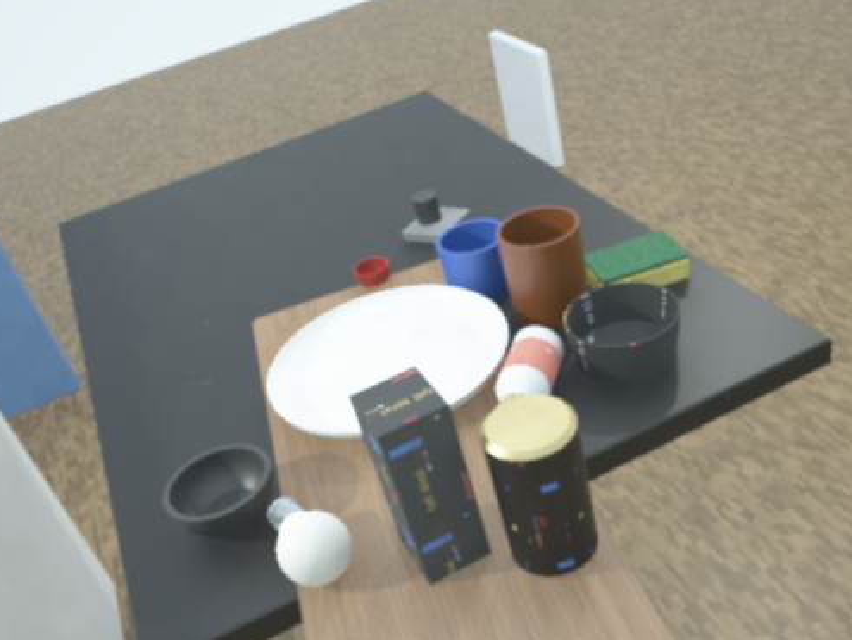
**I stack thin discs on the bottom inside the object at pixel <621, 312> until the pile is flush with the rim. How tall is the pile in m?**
0.04 m

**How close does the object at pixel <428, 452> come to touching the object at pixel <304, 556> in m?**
0.03 m

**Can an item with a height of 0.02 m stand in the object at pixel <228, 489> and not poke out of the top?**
yes

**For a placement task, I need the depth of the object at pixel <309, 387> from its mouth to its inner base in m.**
0.02 m

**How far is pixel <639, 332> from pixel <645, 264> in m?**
0.09 m

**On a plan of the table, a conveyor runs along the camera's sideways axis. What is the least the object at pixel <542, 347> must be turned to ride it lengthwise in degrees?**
71°

